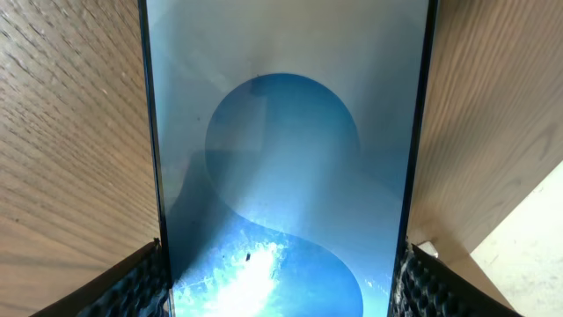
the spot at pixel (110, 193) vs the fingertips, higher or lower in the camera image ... Higher.
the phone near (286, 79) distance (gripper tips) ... 5.8 centimeters.
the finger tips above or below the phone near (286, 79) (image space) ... Below.
